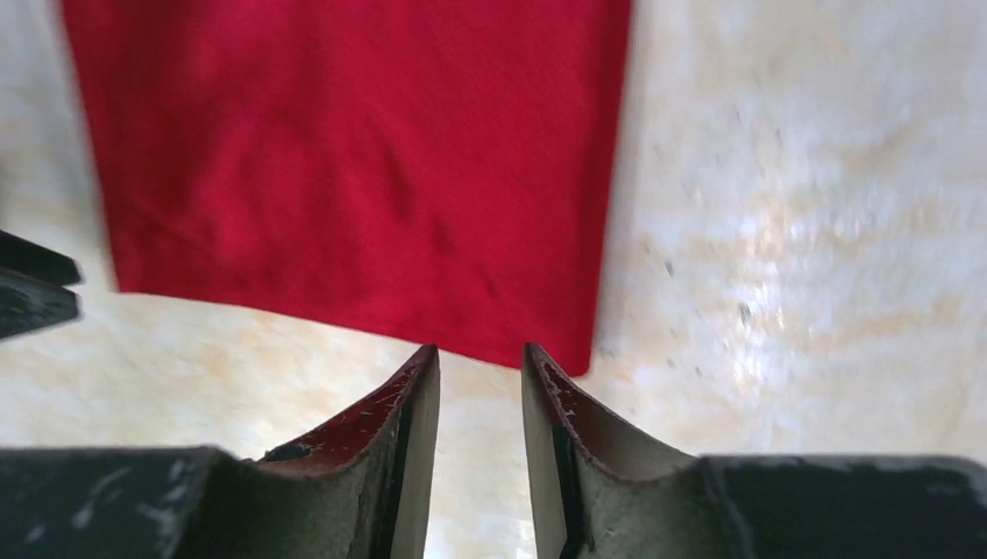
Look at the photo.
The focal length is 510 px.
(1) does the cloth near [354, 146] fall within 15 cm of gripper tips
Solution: yes
